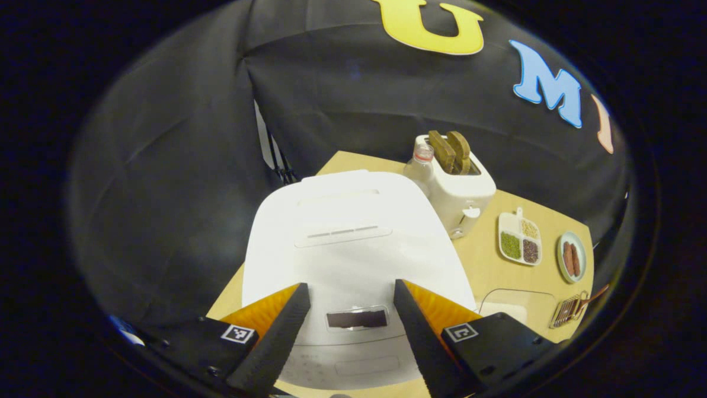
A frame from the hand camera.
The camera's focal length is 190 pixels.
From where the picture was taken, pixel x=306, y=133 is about 625 mm away.
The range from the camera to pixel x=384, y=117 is 510 mm.
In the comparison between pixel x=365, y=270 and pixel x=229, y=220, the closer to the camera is pixel x=365, y=270.
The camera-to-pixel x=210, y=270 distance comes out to 570 mm.
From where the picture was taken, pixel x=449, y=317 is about 74 mm away.
